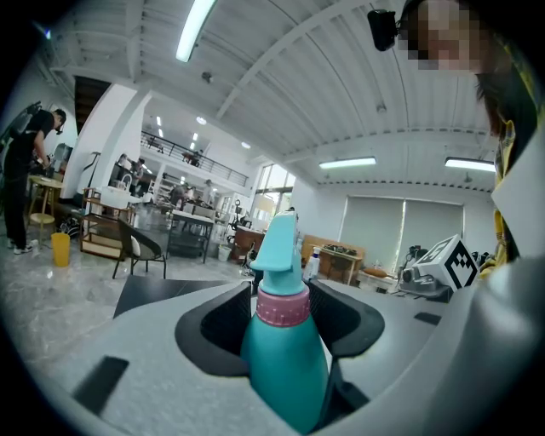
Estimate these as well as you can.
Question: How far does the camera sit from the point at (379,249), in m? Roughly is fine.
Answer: 2.97 m.

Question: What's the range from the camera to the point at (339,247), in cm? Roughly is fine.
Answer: 319 cm.

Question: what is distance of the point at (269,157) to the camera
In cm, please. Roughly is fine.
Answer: 313 cm.

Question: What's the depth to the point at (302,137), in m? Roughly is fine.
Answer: 2.40 m.

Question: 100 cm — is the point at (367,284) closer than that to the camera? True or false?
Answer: False.

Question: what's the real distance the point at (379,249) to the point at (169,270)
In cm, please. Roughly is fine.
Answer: 461 cm.

